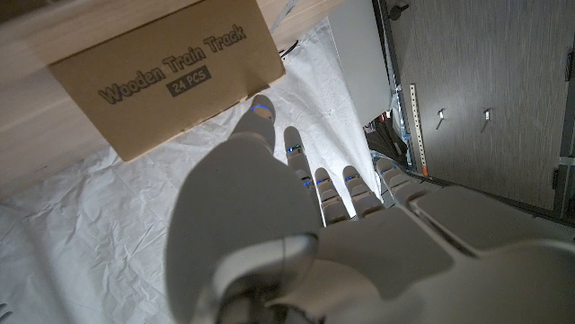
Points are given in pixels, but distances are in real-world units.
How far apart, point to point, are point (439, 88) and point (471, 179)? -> Around 2.4ft, point to point.
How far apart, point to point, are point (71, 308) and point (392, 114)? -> Around 7.9ft, point to point.
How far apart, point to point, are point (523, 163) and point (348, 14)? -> Around 4.8ft, point to point.
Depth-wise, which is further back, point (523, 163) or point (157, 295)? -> My answer is point (523, 163).
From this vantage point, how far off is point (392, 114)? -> I'd say 6.4ft.
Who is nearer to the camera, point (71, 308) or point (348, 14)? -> Point (71, 308), by the look of it.
